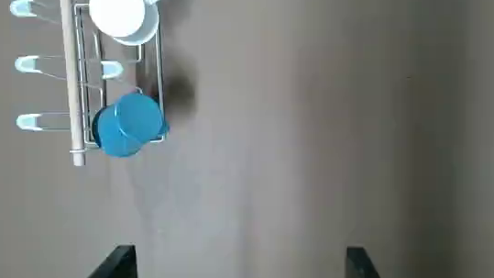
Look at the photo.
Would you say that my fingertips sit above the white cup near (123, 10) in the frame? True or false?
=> False.
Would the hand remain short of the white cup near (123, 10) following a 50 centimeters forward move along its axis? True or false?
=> false
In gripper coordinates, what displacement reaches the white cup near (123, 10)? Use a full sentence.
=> Measured from the fingertips in the gripper's frame, the white cup near (123, 10) lies 16.3 centimeters to the left, 16.7 centimeters up and 29.0 centimeters forward.
